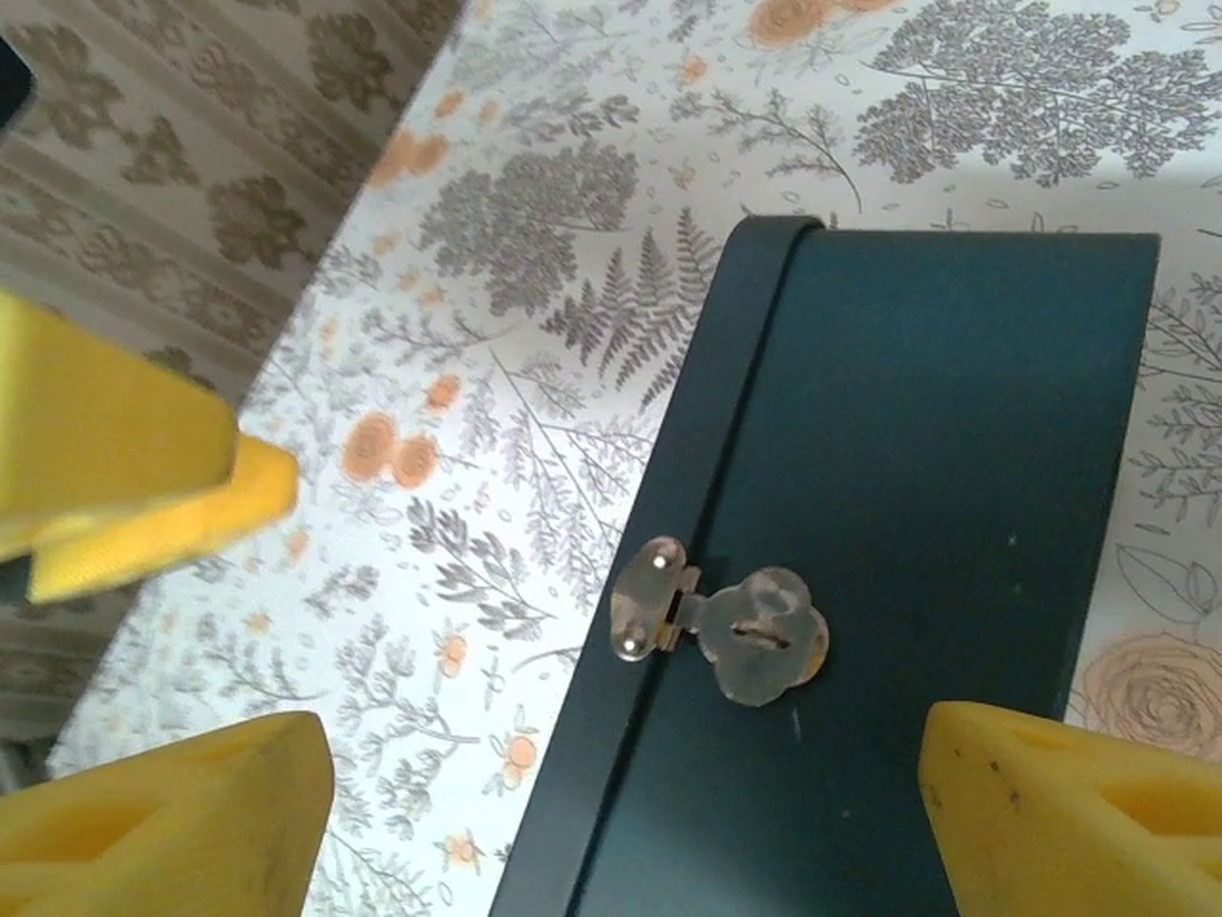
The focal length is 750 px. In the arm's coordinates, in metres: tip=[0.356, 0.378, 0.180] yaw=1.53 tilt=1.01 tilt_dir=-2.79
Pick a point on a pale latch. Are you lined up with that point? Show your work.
Pale latch: at (734, 637)
Going straight down, the gripper lands at: (737, 759)
Gap right in the image ≈ 0.002 m
Gap up in the image ≈ 0.019 m
Image right, in the arm's axes = (cos(yaw), sin(yaw)) = (cos(1.53), sin(1.53)) = (0.041, 0.999)
Image up, in the arm's axes = (-sin(yaw), cos(yaw)) = (-0.999, 0.041)
Move = gap right × image right + gap up × image up = 0.002 × (0.041, 0.999) + 0.019 × (-0.999, 0.041) = (-0.019, 0.003) m
Target = tip + move = (0.356, 0.378) + (-0.019, 0.003) = (0.337, 0.381) m
Distance to move = √((-0.019)² + 0.003²) = 0.019 m
Lined up (within 0.02 m)? 0.019 < 0.02, so yes
